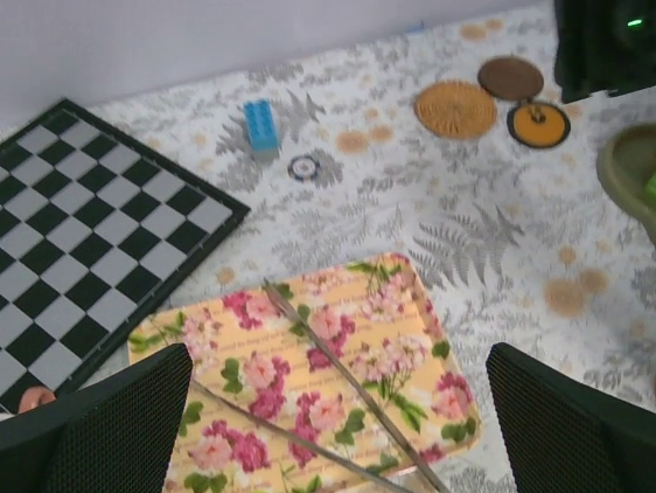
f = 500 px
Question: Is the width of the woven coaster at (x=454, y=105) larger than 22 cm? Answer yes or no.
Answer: No.

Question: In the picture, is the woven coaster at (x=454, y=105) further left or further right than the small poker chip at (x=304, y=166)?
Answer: Right.

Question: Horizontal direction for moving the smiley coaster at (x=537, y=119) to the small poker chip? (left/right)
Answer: Left.

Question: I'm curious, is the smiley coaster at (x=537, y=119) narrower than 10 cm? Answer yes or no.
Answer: Yes.

